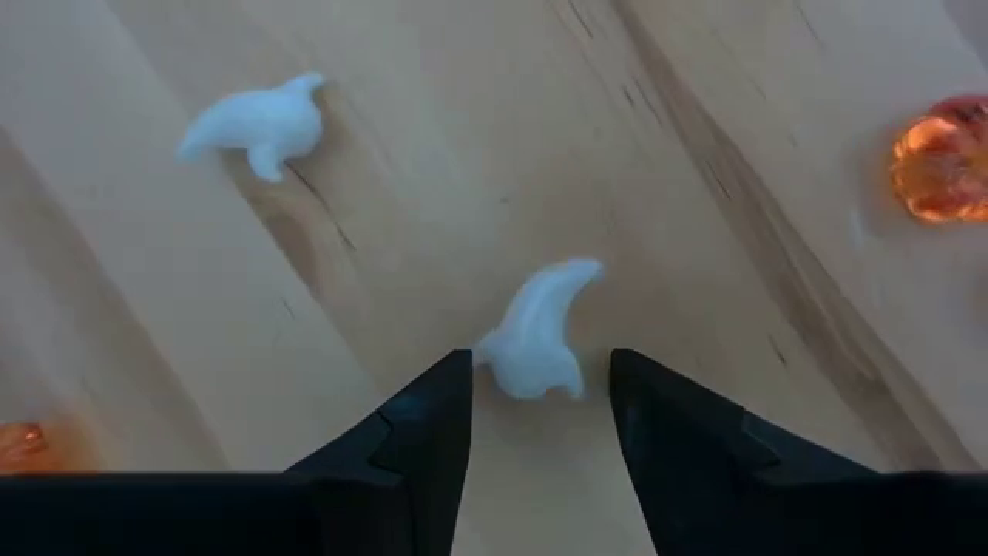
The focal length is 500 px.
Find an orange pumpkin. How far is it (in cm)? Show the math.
Location: (942, 159)
Edge pixels: (938, 104), (938, 223)
Span in pixels = 223 - 104 = 119 px
True span: about 2.1 cm
Depth = focal length * true span / span in pixels = 500 * 2.1 / 119 = 8.8 cm
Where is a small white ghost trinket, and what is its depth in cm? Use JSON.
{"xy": [541, 328], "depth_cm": 10.0}
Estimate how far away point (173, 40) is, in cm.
10.6
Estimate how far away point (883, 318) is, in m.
0.095
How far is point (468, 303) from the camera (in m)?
0.104
